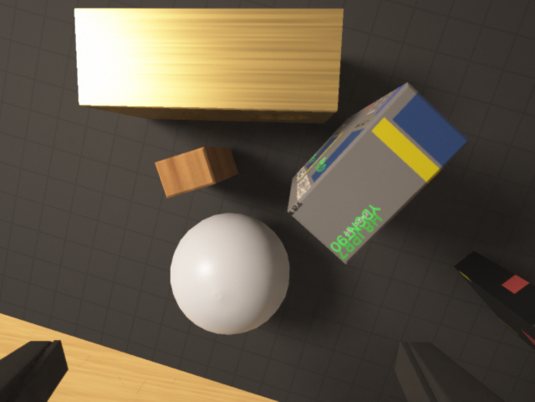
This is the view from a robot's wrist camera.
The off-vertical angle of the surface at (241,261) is 54 deg.
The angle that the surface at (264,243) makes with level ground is 64 deg.
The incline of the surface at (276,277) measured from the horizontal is 56 deg.
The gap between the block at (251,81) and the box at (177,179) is 14 mm.
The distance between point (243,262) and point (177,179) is 43 mm.
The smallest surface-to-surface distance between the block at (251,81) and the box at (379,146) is 7 mm.
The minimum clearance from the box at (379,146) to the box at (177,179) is 30 mm.
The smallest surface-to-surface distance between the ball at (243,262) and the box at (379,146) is 23 mm.
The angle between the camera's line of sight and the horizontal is 80 deg.
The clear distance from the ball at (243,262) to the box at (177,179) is 15 mm.
